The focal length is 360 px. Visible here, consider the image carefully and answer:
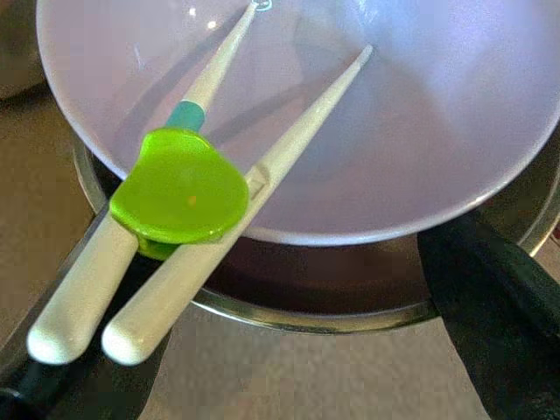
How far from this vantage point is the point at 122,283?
0.063 meters

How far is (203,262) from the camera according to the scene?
2.44 inches

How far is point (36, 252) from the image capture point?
143mm

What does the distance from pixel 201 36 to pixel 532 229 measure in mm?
132

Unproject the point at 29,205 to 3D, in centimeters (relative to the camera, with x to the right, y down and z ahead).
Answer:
(-11.0, -0.3, 15.4)

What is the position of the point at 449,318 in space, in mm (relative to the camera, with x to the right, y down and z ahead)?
(38, 24, 80)

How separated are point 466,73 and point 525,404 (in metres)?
0.098

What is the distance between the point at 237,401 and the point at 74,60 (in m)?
0.114

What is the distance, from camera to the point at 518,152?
0.268 feet

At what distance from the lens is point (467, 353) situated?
0.073 meters

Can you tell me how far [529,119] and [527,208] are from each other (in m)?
0.029

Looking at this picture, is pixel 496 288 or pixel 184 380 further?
pixel 184 380

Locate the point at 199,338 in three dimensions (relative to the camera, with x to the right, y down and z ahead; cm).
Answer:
(-2.9, 4.5, 12.5)

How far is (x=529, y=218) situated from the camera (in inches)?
3.94

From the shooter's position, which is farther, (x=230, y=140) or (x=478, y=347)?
(x=230, y=140)

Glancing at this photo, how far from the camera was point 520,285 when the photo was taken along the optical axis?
0.203 ft

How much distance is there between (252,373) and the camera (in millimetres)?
120

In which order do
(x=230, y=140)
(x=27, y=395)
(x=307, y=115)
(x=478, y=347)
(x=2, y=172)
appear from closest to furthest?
(x=27, y=395) < (x=478, y=347) < (x=307, y=115) < (x=230, y=140) < (x=2, y=172)

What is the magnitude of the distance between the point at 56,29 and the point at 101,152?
43 mm

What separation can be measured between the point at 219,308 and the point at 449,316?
0.185 ft

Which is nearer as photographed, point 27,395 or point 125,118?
point 27,395

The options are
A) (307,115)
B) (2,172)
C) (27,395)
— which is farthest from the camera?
(2,172)

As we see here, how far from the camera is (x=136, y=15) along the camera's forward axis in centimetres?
12.3
